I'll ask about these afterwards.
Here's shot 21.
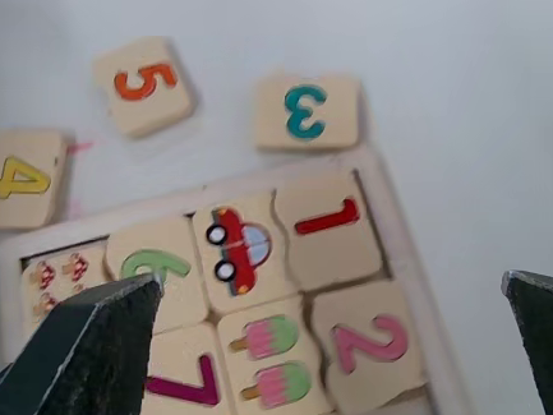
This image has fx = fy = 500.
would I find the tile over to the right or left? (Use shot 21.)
right
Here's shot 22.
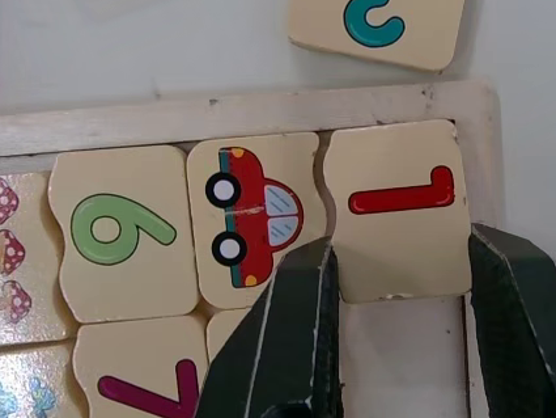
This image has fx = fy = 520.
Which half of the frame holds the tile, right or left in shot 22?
left
